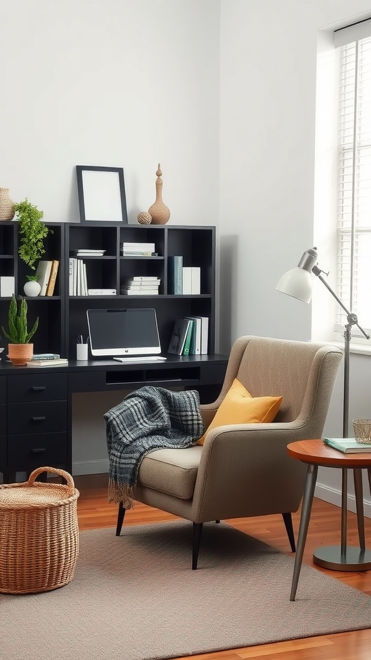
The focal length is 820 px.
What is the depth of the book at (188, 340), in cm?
514.5
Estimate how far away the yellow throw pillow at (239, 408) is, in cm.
364.8
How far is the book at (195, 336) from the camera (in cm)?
516.0
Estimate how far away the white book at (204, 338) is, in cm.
518.4
